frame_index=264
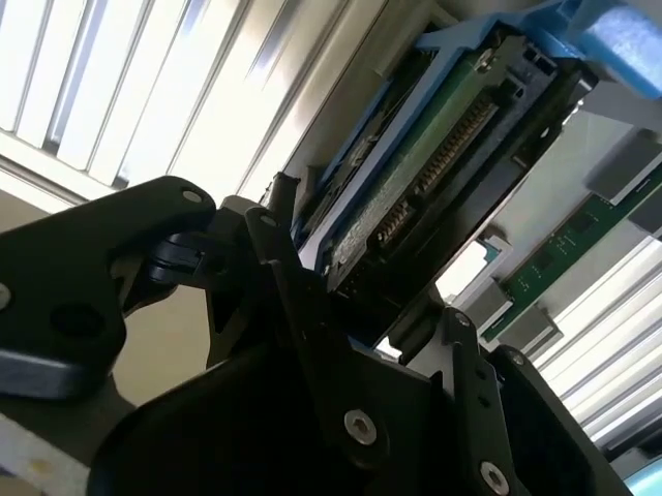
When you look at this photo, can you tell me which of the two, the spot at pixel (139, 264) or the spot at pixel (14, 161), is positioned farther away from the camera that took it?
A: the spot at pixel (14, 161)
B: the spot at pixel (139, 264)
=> A
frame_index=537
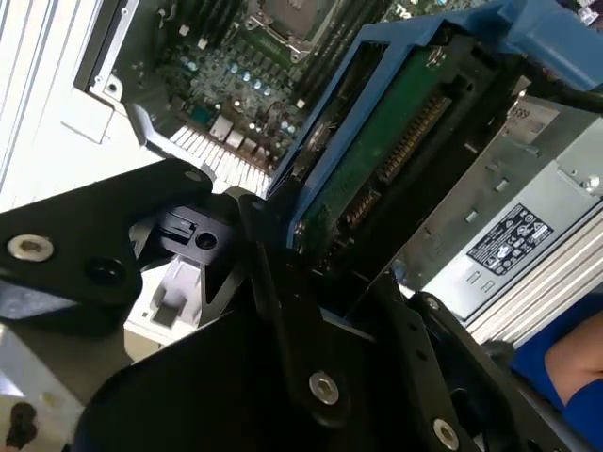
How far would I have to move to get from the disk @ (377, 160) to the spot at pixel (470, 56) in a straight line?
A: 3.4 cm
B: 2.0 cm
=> A
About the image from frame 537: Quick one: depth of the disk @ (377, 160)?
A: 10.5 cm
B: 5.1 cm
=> A
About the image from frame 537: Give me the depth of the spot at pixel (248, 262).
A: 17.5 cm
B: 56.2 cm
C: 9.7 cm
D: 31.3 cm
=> C
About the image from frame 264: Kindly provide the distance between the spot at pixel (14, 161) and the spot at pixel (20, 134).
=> 1.9 cm
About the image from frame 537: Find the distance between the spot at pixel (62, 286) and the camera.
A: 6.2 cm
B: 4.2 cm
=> A
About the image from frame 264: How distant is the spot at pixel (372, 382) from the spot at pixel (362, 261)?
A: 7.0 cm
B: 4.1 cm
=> B
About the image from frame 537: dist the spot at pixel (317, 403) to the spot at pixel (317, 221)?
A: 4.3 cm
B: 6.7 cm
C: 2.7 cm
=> B
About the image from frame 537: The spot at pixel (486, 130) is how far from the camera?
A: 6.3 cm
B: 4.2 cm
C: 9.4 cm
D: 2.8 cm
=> C
